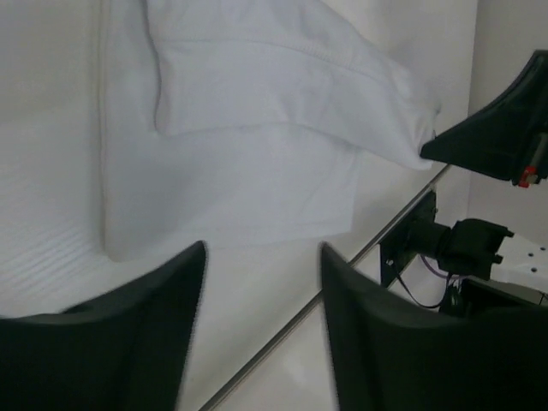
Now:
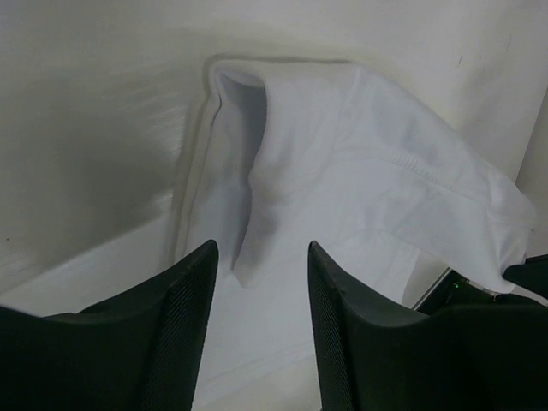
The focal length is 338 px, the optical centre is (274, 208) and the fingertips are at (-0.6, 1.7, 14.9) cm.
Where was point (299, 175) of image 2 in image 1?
[189, 26]
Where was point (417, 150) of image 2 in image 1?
[314, 35]
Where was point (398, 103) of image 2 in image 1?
out of view
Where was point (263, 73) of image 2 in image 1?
out of view
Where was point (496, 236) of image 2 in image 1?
[408, 119]
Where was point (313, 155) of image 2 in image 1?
[200, 12]
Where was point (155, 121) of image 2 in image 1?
out of view
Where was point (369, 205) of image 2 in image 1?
[285, 95]
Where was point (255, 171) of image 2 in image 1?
[150, 20]
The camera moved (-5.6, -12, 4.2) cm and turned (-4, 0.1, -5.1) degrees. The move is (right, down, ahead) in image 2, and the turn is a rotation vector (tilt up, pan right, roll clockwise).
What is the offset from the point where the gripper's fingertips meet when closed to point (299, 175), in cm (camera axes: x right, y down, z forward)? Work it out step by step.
In image 1: (189, 26)
Lens distortion: small
With the camera's turn undone = (189, 26) rotated by (4, -0.1, 5.1) degrees = (203, -13)
Shift in y = -13 - 175 = -188 px
Pixels from centre = -13 - 208 = -221 px
Depth = (focal length × move down - pixels from centre × move ahead) / shift = (338 × (-12) - (-221) × 4.2) / (-188) = (-4056 - (-928.2)) / (-188) = -3127.8 / (-188) = 16.6 cm
Right of the camera = (x - centre x) × depth / focal length = (299 - 274) × 16.6 / 338 = 1.2 cm
Down from the camera = (y - centre y) × depth / focal length = (175 - 208) × 16.6 / 338 = -1.6 cm
From the fingertips = (right, down, depth) - fingertips = (1.2, -1.6, 16.6) - (-0.6, 1.7, 14.9) = (1.8, -3.3, 1.7) cm
Between the fingers? no
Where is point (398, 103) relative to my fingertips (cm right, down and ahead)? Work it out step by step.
In image 1: out of view, so can't triangulate
Depth by eye ≈ 20.8 cm
Right of the camera ≈ 7.7 cm
Down from the camera ≈ -6.6 cm
From the fingertips = (right, down, depth) - fingertips = (7.7, -6.6, 20.8) - (-0.6, 1.7, 14.9) = (8.3, -8.3, 5.9) cm
Between the fingers? no
